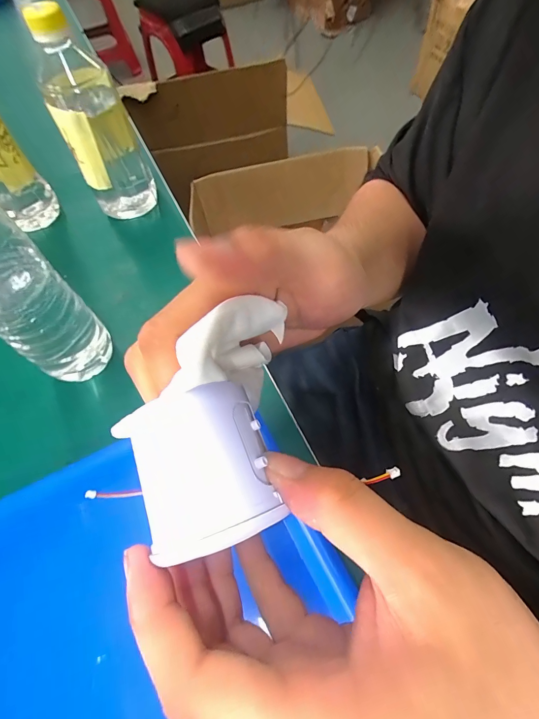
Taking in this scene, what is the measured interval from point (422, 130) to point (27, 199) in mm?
419

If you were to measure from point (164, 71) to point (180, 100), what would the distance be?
2.898 ft

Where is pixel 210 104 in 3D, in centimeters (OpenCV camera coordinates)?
(-15.2, -65.9, 92.9)

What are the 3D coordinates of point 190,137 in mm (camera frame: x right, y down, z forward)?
(-221, -621, 1006)

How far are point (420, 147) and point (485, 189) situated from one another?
0.086 meters

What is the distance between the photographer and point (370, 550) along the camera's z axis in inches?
4.46

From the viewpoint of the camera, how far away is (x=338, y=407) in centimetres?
40.3

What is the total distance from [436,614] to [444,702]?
0.068ft

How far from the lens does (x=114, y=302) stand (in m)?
0.371

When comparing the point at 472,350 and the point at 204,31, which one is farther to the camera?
the point at 204,31

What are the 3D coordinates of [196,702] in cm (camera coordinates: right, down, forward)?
(-2.0, 9.5, 9.6)

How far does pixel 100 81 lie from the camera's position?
344 mm

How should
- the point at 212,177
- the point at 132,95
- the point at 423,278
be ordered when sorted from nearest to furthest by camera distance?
the point at 423,278
the point at 132,95
the point at 212,177

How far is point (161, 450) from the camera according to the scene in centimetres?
12.7

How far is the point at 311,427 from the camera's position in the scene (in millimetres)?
406

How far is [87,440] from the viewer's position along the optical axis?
326mm

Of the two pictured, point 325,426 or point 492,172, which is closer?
point 492,172

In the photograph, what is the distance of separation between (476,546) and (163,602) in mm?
252

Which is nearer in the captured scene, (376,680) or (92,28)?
(376,680)

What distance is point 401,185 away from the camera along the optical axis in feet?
1.035

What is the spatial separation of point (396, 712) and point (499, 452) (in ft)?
0.699

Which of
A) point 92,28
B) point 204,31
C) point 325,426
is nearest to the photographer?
point 325,426

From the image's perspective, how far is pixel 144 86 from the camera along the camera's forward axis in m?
0.820
